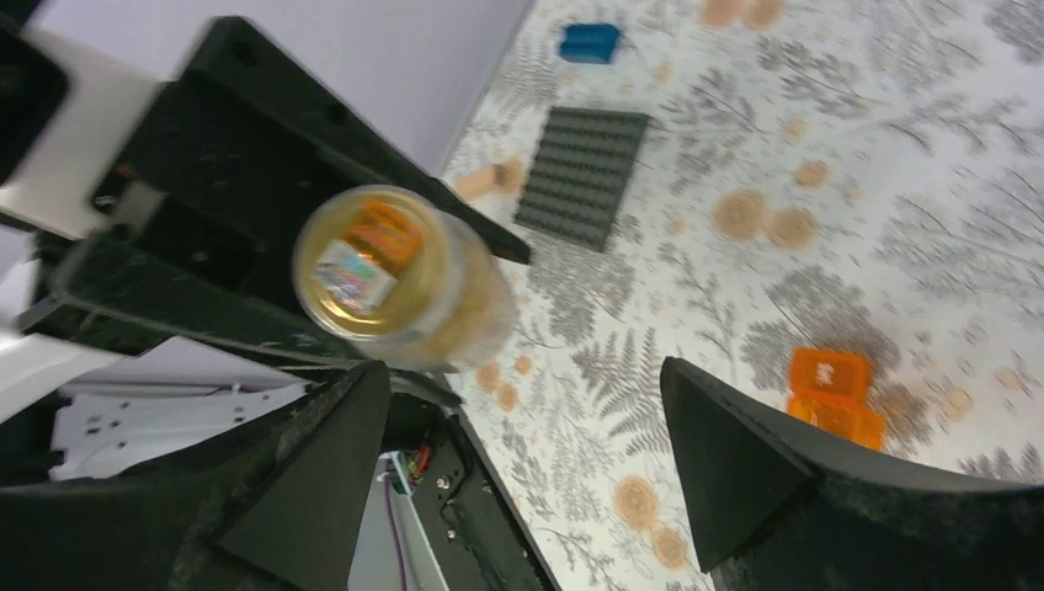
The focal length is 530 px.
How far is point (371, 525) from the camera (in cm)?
69.2
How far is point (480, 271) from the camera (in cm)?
15.5
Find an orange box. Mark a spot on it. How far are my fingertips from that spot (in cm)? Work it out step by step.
Where the fingertips would meet: pixel (524, 367), depth ≈ 14.9 cm
Orange box: pixel (827, 372), depth ≈ 31.8 cm
Ahead = object depth − fingertip depth = 31.8 − 14.9 = 16.9 cm
Right of the fingertips ≈ 18.2 cm
Down from the fingertips ≈ 2.4 cm
Straight-line distance = √(ahead² + right² + down²) = √(16.9² + 18.2² + 2.4²) = 25.0 cm
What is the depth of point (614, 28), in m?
0.503
